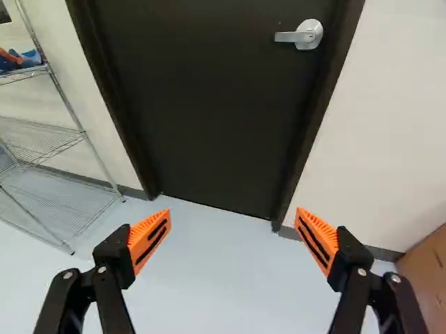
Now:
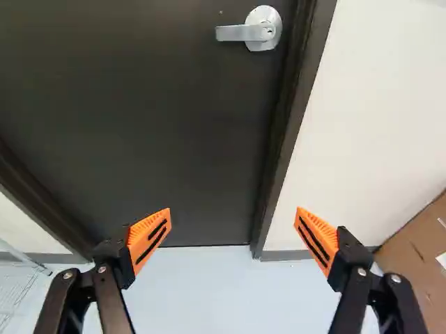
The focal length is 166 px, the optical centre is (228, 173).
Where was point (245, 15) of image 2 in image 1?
[297, 25]
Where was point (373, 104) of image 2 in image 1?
[394, 97]
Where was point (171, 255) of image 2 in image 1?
[206, 210]
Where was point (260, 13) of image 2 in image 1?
[309, 24]
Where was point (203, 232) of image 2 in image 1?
[235, 198]
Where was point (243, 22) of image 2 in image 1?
[295, 30]
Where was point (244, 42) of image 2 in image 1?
[294, 43]
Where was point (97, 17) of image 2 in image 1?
[202, 24]
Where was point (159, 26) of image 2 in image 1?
[239, 31]
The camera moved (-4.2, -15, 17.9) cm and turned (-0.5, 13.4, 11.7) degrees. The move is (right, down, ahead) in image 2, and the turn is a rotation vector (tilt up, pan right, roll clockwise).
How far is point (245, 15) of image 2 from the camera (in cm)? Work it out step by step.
Match in image 1: (297, 25)
Lens distortion: small
Without the rotation = (297, 25) rotated by (0.5, -13.4, -11.7) degrees = (226, 23)
Parallax in x = 226 - 245 = -19 px
Pixels from centre = 226 - 228 = -2 px
Depth = (focal length × move right - pixels from centre × move ahead) / parallax = (166 × (-4.2) - (-2) × 17.9) / (-19) = (-697.2 - (-35.8)) / (-19) = -661.4 / (-19) = 34.8 cm
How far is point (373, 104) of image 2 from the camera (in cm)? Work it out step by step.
Match in image 1: (394, 97)
Lens distortion: too large to triangulate
Estimated depth ≈ 40.8 cm
